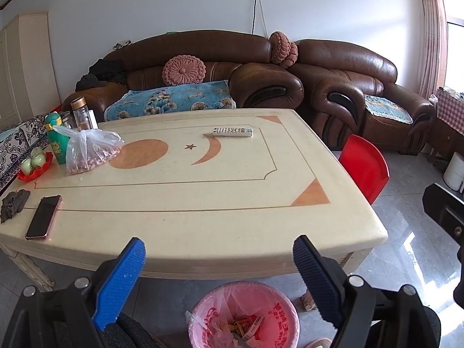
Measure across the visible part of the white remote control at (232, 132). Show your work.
True size ≈ 14.6 cm
Endpoints: (211, 132), (253, 132)
Size in the image = 253 − 211 = 42 px
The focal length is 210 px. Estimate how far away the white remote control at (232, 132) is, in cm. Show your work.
Distance from the camera = focal length × true size / size in the image = 210 × 14.6 / 42 = 73.0 cm
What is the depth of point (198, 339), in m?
0.41
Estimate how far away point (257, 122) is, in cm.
83.7
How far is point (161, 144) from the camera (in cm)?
71.7
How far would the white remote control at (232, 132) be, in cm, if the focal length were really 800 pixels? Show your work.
Distance from the camera = focal length × true size / size in the image = 800 × 14.6 / 42 = 278.1 cm
